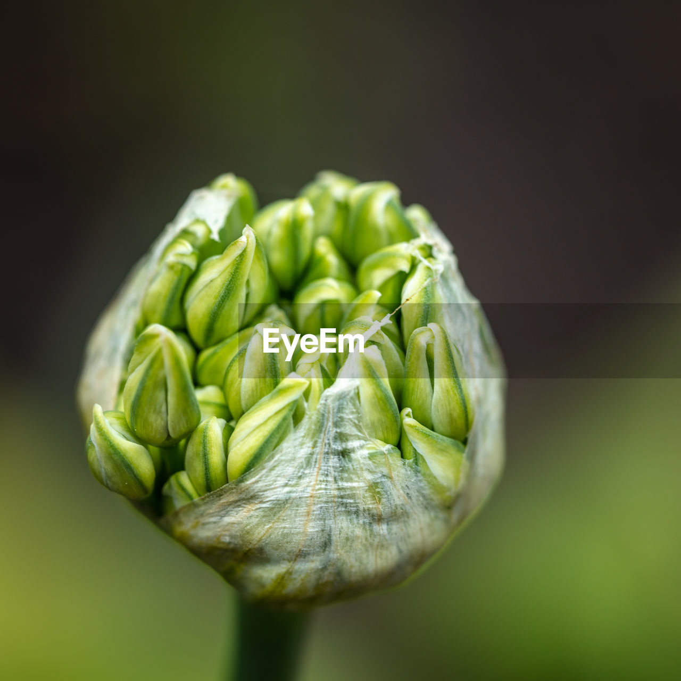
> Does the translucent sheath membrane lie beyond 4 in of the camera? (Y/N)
N
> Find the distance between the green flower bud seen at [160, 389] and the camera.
2.8 in
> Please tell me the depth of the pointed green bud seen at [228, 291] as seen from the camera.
2.9 in
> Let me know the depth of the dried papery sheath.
2.8 in
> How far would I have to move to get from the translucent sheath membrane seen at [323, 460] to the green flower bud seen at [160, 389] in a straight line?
0.5 in
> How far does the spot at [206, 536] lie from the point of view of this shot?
2.9 in
